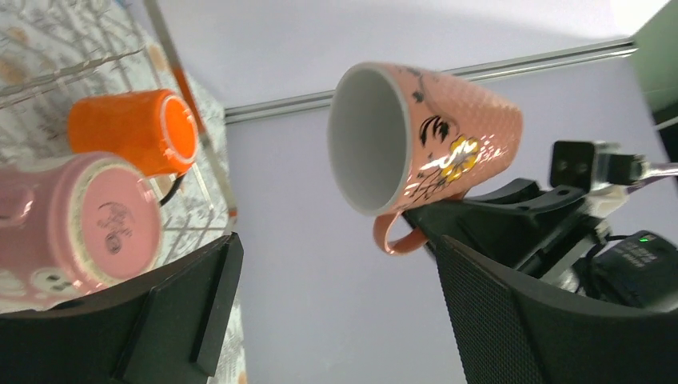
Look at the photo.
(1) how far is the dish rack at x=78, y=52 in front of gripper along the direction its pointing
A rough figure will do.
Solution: 282 mm
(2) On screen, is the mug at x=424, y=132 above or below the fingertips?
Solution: Above
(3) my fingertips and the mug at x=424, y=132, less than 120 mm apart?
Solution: Yep
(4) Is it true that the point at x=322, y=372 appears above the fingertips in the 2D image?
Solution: Nope
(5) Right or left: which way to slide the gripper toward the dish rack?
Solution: Left
